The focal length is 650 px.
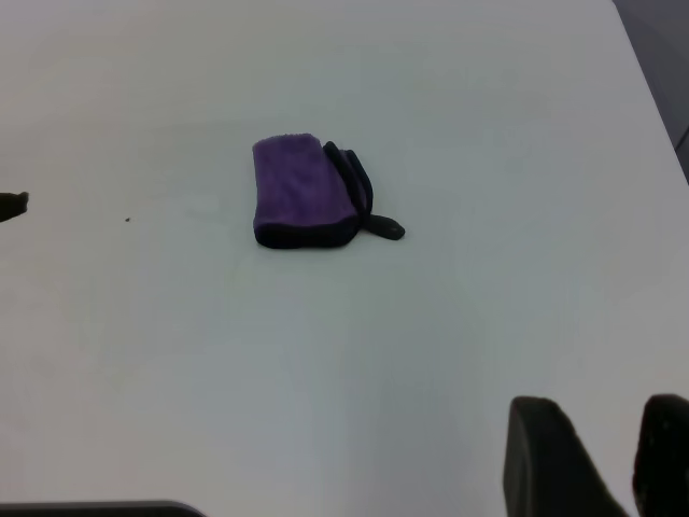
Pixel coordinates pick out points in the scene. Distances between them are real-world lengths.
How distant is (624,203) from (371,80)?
0.917 feet

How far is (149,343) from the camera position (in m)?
0.524

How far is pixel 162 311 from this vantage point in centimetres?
53.9

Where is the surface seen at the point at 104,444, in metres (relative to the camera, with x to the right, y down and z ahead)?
(-0.170, 0.131, 0.480)

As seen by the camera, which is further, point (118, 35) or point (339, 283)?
point (118, 35)

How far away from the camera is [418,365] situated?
20.30 inches

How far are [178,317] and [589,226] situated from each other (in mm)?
369

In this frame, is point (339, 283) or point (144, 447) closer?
point (144, 447)

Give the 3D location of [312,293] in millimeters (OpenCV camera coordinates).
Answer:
(-22, 25, 550)

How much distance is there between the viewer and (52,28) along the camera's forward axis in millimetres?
727

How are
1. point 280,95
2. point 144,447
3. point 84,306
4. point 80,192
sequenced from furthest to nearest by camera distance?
point 280,95
point 80,192
point 84,306
point 144,447

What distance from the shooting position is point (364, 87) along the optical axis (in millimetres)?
686

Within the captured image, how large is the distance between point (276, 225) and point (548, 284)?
23.7cm

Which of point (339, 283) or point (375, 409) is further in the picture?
point (339, 283)

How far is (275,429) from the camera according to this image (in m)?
0.486

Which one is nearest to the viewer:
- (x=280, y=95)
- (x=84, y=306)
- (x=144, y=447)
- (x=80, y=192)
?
(x=144, y=447)

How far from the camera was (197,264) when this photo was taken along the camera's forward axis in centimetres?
56.4

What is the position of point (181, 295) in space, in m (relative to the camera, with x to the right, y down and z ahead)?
(-0.131, 0.026, 0.547)

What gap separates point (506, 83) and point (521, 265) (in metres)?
0.228

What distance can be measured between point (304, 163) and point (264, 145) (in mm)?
44

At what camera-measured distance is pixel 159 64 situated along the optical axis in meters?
0.699

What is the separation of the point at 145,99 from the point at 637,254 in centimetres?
49.3

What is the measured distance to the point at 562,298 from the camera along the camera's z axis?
551 mm
